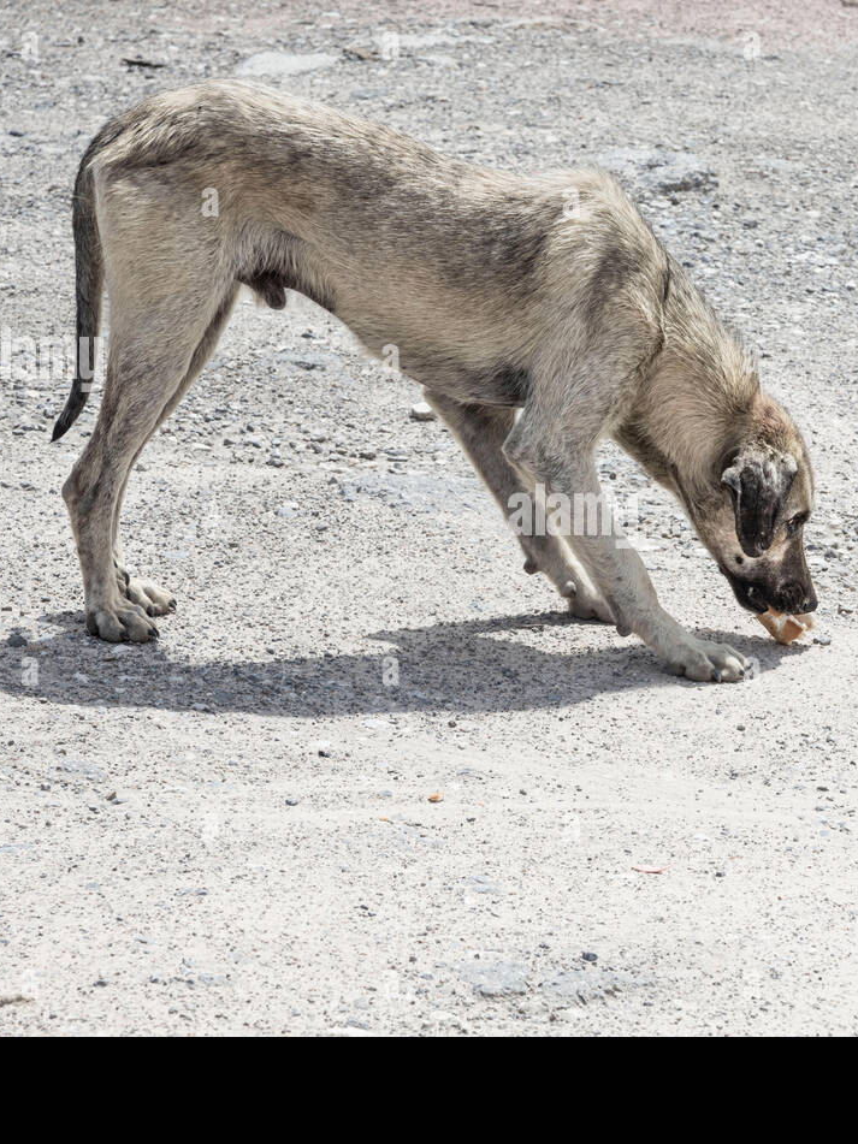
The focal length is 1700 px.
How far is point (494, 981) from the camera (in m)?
4.375
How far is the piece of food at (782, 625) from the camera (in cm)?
677.0
